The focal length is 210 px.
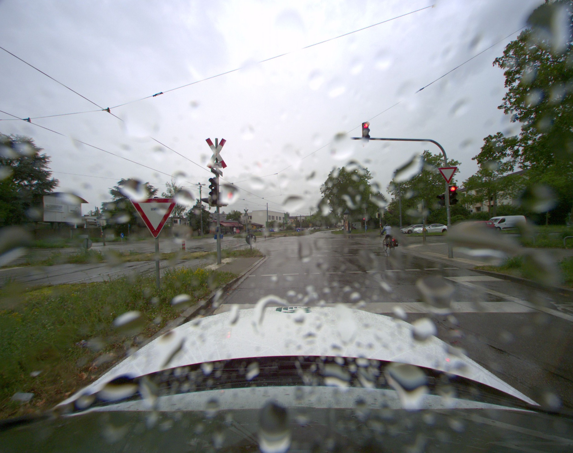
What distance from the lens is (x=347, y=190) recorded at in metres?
49.1

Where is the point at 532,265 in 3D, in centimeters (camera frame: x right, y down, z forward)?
(718, 117, 635)

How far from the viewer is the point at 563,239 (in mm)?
10047

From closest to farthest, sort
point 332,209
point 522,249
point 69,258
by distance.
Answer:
point 522,249 < point 69,258 < point 332,209

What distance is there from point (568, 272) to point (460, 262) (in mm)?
3311

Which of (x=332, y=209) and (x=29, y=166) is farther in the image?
(x=332, y=209)

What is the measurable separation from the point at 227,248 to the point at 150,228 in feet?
31.6

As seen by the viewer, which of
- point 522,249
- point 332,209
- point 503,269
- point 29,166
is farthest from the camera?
point 332,209

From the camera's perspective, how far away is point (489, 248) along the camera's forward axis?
36.4 ft

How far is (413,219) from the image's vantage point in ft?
166

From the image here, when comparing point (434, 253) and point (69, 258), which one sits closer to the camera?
point (434, 253)

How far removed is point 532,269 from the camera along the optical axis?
564 centimetres

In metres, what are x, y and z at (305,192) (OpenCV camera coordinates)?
(2.48, -5.32, 35.84)

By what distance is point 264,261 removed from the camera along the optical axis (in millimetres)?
9504

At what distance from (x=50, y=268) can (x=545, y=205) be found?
67610 mm

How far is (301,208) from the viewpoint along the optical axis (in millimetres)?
36127

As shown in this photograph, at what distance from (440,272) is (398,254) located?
414cm

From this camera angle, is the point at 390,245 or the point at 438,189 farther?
the point at 438,189

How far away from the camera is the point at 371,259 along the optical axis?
9387 mm

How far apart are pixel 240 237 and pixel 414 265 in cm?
2956

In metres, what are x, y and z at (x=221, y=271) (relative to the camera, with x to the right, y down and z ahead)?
(-2.02, 1.36, 6.30)

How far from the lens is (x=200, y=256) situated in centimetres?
1167

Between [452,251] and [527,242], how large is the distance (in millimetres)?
4523
